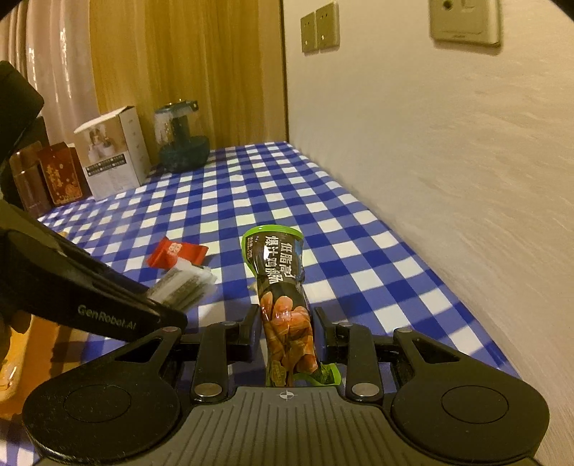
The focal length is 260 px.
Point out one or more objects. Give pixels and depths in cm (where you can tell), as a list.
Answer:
- cream wall (430, 179): 25.6 cm
- clear packet (183, 283)
- white box (114, 153): 48.0 cm

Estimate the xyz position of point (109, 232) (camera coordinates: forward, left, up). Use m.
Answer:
(0.400, 0.312, 0.028)

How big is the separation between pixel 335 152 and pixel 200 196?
0.264 m

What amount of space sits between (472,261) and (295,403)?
0.809ft

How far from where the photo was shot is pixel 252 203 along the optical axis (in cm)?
43.3

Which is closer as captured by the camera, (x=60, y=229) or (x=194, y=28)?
(x=60, y=229)

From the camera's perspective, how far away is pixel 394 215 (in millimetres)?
344

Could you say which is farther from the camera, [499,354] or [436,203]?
[436,203]

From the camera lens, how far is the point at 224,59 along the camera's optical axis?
21.54 inches

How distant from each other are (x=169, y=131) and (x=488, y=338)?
661 millimetres

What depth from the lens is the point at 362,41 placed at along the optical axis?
284mm

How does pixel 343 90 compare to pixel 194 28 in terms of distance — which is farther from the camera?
pixel 194 28

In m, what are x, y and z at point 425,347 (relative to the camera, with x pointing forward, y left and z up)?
(0.076, -0.046, -0.033)

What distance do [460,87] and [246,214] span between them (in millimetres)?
333

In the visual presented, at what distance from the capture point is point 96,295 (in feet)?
0.288

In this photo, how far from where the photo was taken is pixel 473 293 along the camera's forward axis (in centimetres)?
22.1

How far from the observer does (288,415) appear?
49mm

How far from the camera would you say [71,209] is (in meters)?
0.500
